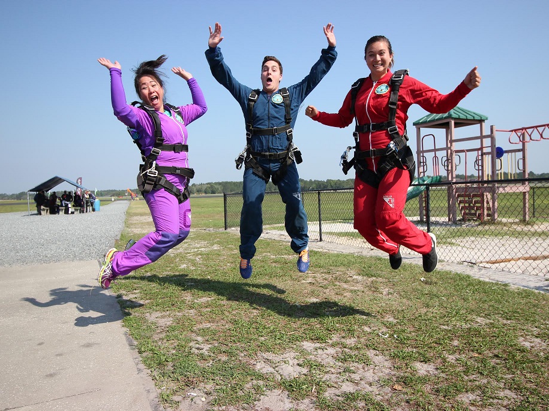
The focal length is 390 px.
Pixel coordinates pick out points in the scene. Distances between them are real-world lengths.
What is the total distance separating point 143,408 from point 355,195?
2.47 meters

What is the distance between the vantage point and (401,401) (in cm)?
216

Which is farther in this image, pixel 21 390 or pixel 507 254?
pixel 507 254

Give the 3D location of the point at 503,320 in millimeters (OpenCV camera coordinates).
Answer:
(2065, 1041, 3467)

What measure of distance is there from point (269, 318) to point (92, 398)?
174 cm

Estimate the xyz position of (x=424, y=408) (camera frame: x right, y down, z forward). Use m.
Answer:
(0.81, 1.09, 2.08)

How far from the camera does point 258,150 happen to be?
4131mm

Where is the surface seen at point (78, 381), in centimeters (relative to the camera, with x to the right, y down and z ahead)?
(-125, 112, 249)

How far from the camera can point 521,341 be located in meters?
2.98

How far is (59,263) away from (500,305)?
704 centimetres

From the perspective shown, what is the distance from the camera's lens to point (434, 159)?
1496 cm

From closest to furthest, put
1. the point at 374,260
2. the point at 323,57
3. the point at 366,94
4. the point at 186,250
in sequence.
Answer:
1. the point at 366,94
2. the point at 323,57
3. the point at 374,260
4. the point at 186,250

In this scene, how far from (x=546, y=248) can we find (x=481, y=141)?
7255mm

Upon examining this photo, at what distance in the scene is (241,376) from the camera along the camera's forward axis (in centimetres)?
248

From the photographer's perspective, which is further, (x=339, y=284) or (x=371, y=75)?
(x=339, y=284)

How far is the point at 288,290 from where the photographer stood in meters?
4.75

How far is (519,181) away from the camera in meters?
5.48

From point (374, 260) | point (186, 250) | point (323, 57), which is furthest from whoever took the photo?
point (186, 250)

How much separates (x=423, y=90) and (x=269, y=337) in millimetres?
2524

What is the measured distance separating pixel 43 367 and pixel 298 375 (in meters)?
1.78

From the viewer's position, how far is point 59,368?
2702 millimetres

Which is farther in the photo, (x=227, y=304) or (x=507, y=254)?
(x=507, y=254)

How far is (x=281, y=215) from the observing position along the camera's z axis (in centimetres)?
1945
